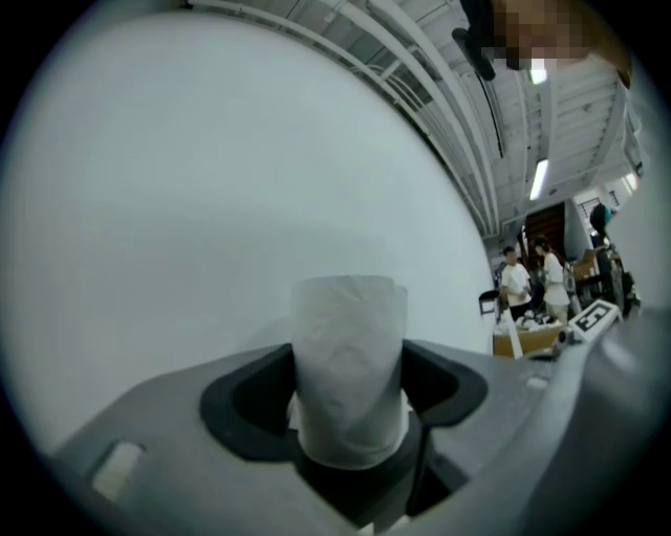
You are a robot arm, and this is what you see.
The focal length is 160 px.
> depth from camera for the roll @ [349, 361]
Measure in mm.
Approx. 84 mm
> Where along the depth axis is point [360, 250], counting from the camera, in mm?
Approx. 238 mm
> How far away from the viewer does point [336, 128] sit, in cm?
Approx. 28.3 cm
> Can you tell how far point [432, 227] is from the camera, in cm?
Approx. 50.1 cm
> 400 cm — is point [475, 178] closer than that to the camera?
Yes
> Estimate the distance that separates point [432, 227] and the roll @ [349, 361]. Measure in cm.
Approx. 55.8 cm
